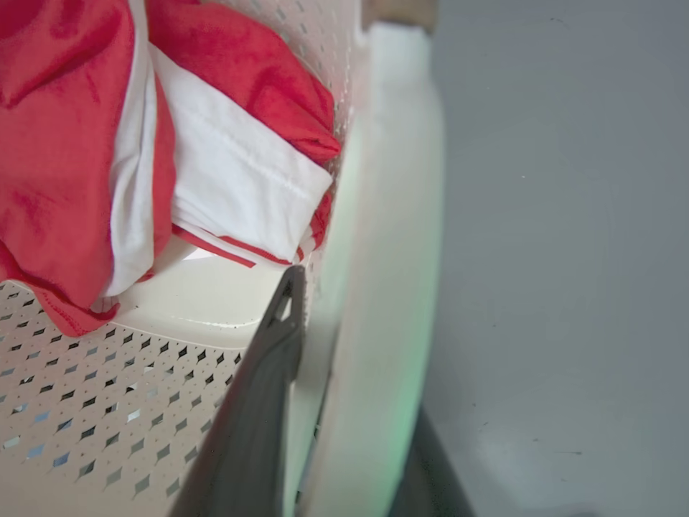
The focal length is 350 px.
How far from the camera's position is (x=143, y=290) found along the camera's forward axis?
0.950ft

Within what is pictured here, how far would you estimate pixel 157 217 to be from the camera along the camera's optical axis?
226 mm

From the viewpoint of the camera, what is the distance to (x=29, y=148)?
18.5 centimetres

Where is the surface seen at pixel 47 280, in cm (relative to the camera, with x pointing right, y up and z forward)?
(-20.4, -1.5, 22.6)

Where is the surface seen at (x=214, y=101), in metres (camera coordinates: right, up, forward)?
(-0.079, 0.096, 0.211)

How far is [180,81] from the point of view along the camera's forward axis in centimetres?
20.2

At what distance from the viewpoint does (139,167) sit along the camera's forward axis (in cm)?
20.3

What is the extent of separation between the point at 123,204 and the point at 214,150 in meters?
0.065

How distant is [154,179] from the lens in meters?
0.210

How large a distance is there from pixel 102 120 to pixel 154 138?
2.8 cm

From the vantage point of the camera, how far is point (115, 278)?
0.237 metres

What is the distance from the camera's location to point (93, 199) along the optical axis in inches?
7.72

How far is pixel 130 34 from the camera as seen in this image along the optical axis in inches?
6.57

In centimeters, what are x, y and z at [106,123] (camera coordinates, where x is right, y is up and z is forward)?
(-12.9, 7.4, 18.0)

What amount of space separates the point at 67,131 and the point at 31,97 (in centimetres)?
2.6
